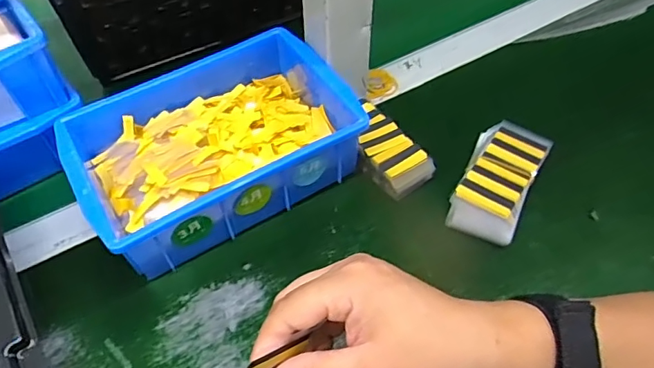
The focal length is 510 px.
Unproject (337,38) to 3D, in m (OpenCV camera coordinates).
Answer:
(0.008, -0.109, 0.380)

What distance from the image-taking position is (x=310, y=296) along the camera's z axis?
0.241 metres

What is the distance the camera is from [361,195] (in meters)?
0.397

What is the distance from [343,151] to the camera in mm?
378

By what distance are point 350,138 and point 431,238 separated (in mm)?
93

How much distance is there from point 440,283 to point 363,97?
0.556ft

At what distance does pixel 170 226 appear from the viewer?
1.083 ft

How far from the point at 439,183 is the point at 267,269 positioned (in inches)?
5.72

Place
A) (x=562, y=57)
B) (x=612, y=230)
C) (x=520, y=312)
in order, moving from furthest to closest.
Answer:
1. (x=562, y=57)
2. (x=612, y=230)
3. (x=520, y=312)

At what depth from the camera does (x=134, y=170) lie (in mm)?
375

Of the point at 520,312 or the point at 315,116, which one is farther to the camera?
the point at 315,116

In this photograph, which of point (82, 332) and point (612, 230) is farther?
point (612, 230)

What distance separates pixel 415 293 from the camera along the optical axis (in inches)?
9.36

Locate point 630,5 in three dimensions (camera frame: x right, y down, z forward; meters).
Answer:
(0.323, -0.191, 0.542)

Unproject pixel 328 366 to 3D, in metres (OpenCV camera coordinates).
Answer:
(0.000, 0.084, 0.232)

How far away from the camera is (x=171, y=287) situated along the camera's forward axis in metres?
0.359

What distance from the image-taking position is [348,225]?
15.03 inches

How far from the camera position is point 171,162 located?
1.217 ft

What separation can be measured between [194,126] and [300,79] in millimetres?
97

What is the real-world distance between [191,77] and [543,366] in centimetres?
32.3

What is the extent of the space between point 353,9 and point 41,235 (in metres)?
0.291

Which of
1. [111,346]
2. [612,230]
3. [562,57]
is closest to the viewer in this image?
[111,346]

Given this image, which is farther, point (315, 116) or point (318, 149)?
point (315, 116)
